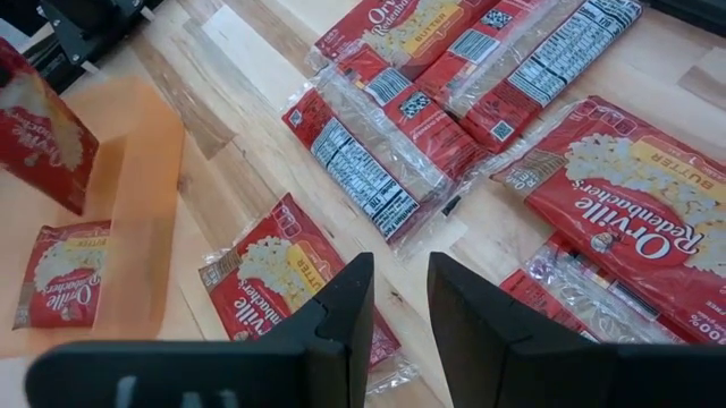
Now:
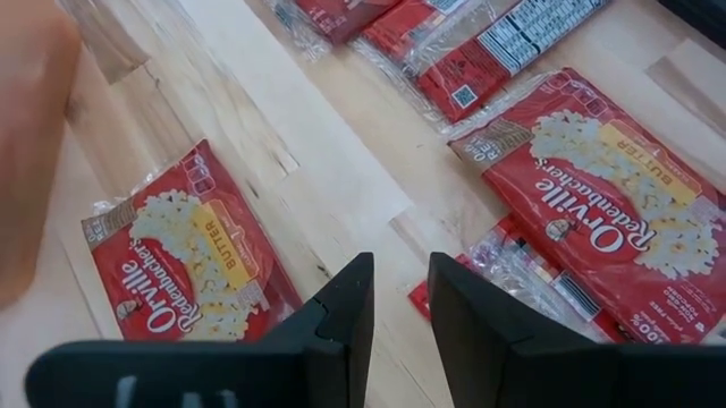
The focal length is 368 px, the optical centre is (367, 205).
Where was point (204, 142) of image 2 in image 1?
[288, 194]
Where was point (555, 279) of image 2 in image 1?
[612, 284]
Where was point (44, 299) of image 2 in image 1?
[176, 336]
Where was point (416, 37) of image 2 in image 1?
[454, 87]
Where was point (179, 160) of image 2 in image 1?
[270, 211]
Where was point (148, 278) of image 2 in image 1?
[255, 311]
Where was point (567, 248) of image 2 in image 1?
[614, 258]
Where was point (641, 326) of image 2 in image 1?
[701, 326]
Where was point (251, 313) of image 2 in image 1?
hidden
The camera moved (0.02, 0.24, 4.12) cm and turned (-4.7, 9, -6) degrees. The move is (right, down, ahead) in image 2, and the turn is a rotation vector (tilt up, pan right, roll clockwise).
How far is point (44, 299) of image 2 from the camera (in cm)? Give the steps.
Match in image 1: (176, 336)
Lens distortion: small
Corrected for the turn = (176, 336) rotated by (4.7, -9, 6) degrees = (89, 289)
Parallax in x = 89 - 44 = 45 px
Pixels from centre = 89 - 367 = -278 px
Depth = (focal length * move right - pixels from centre * move ahead) / parallax = (368 * 0.02 - (-278) * 4.12) / 45 = (7.36 - (-1145.36)) / 45 = 1152.72 / 45 = 25.6 cm
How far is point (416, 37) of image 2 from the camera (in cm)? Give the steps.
Match in image 1: (454, 87)
Lens distortion: small
Corrected for the turn = (454, 87) rotated by (4.7, -9, 6) degrees = (410, 63)
Parallax in y = 63 - 37 = 26 px
Pixels from centre = 63 - 205 = -142 px
Depth = (focal length * move down - pixels from centre * move ahead) / parallax = (368 * 0.24 - (-142) * 4.12) / 26 = (88.32 - (-585.04)) / 26 = 673.36 / 26 = 25.9 cm
